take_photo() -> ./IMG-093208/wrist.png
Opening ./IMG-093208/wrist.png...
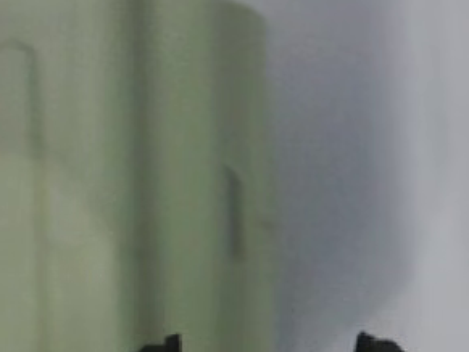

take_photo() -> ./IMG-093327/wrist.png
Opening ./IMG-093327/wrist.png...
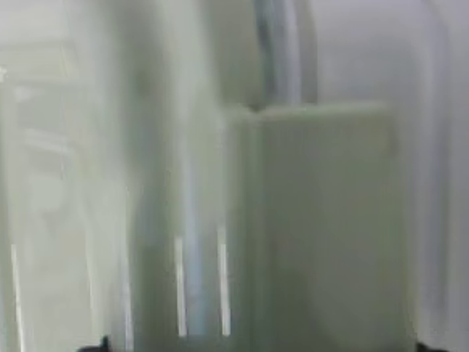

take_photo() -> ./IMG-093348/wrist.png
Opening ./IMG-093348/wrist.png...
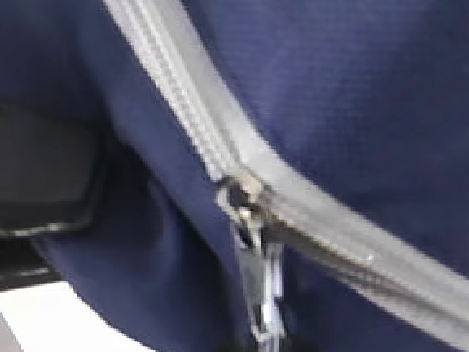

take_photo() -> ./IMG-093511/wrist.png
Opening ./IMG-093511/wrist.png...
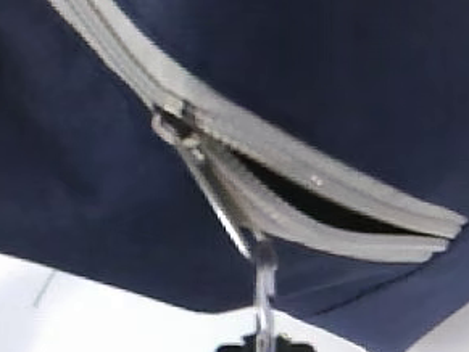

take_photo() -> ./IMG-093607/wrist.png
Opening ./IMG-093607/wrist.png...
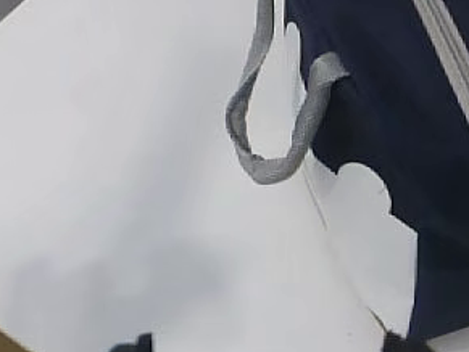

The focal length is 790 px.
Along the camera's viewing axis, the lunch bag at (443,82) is 16 inches out.
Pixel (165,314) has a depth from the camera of 23 inches.
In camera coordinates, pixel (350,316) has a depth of 22 inches.
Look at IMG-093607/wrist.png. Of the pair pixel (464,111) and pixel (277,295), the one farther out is pixel (277,295).
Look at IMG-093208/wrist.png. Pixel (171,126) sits 6 inches from the camera.
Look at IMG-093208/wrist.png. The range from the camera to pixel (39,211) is 6 inches.
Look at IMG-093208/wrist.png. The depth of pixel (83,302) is 6 inches.
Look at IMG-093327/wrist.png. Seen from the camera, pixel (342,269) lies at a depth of 4 inches.
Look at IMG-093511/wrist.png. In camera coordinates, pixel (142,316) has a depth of 15 inches.
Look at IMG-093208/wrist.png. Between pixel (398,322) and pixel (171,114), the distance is 3 inches.
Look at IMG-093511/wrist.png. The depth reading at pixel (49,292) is 16 inches.
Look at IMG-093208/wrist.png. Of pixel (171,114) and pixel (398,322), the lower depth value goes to pixel (171,114).
